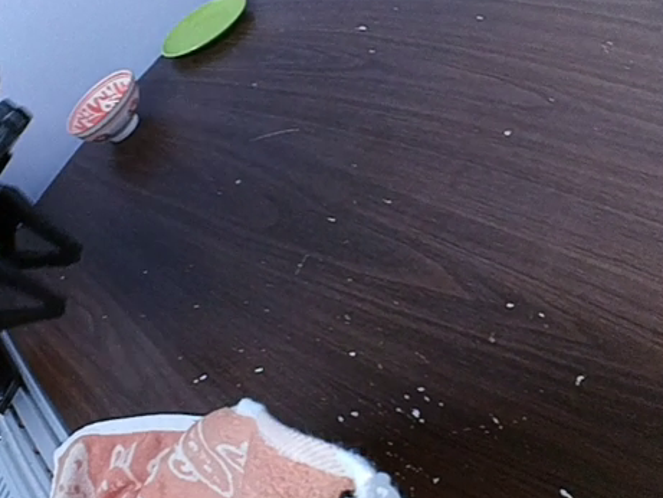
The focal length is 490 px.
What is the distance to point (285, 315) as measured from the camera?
1.186 feet

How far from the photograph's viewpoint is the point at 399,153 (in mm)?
401

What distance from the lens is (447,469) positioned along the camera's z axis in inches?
10.21

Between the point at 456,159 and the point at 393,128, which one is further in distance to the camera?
the point at 393,128

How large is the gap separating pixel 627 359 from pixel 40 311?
0.367 m

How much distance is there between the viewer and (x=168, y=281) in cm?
43.1

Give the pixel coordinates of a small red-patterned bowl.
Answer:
(104, 105)

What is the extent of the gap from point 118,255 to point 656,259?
0.485 meters

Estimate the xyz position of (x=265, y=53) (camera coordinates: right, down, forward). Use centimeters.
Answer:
(-8.6, -24.4, 57.8)

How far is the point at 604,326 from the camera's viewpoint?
0.865 ft

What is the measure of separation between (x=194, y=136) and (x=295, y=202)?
0.646 feet

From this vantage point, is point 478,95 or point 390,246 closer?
point 390,246

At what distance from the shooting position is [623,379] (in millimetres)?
243

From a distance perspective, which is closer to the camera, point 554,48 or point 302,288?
point 302,288

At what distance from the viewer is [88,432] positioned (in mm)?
363

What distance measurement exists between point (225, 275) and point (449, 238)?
0.188 meters

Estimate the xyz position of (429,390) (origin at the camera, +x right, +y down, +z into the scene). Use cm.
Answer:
(6.0, 8.8, 29.0)

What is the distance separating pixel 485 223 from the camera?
0.335m
